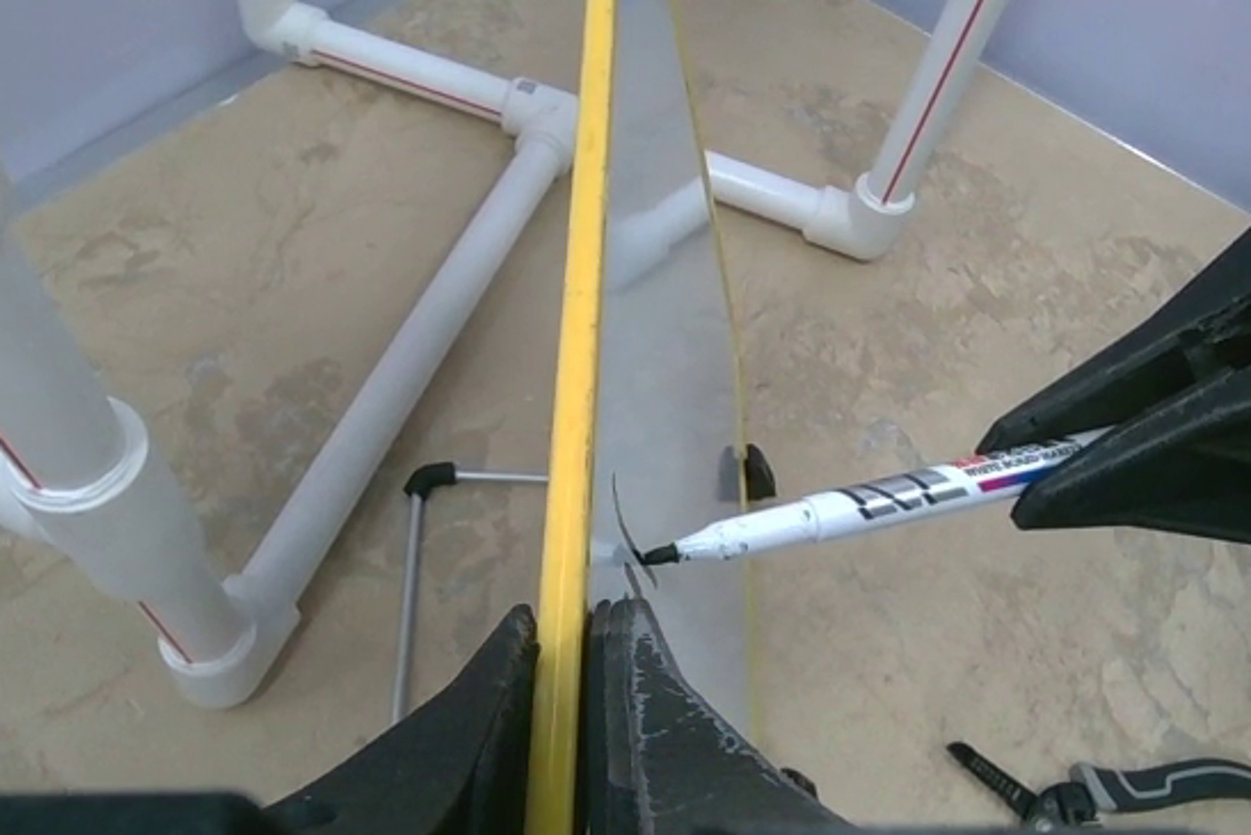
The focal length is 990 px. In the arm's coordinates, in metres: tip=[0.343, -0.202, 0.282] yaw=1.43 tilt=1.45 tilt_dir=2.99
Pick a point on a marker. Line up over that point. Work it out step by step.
Marker: at (979, 481)
Spot straight below the gripper: (582, 618)
Error right in the picture ≈ 0.084 m
Error up in the picture ≈ 0.048 m
Picture right, in the arm's axes = (cos(yaw), sin(yaw)) = (cos(1.43), sin(1.43)) = (0.140, 0.990)
Picture up, in the arm's axes = (-sin(yaw), cos(yaw)) = (-0.990, 0.140)
Move = error right * picture right + error up * picture up = 0.084 * (0.140, 0.990) + 0.048 * (-0.990, 0.140) = (-0.036, 0.090) m
New position = tip + move = (0.343, -0.202) + (-0.036, 0.090) = (0.307, -0.112) m
Length of the move = sqrt((-0.036)^2 + 0.090^2) = 0.097 m
Lined up before the move (within 0.02 m)? 0.097 >= 0.02, so no
